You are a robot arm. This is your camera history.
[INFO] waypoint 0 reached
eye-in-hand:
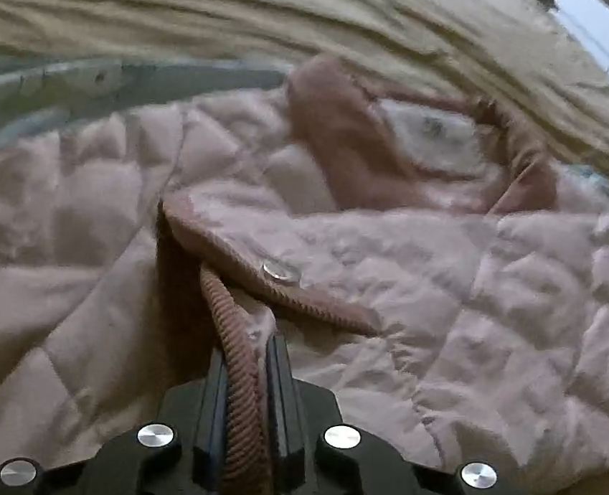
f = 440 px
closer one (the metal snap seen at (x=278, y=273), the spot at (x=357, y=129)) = metal snap seen at (x=278, y=273)
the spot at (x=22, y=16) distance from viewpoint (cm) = 35.3
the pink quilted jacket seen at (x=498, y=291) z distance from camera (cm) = 20.6
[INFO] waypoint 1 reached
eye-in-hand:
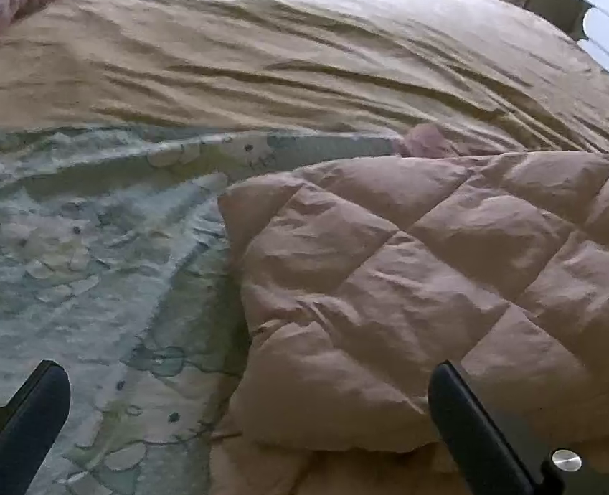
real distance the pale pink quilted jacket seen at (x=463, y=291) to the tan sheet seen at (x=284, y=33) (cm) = 59.8
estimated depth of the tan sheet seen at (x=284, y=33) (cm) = 67.3
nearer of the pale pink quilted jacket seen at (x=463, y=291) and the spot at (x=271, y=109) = pale pink quilted jacket seen at (x=463, y=291)
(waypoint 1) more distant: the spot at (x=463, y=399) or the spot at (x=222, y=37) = spot at (x=222, y=37)
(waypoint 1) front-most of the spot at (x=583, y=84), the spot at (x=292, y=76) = spot at (x=292, y=76)
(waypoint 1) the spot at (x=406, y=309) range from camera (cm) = 21.8
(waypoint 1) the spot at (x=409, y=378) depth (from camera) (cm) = 20.0
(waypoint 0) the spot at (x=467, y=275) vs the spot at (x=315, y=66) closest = spot at (x=467, y=275)
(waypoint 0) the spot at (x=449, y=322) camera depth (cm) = 18.7
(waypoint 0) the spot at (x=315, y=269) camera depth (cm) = 19.2
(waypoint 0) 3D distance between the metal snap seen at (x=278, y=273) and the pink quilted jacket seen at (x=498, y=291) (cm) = 11.2
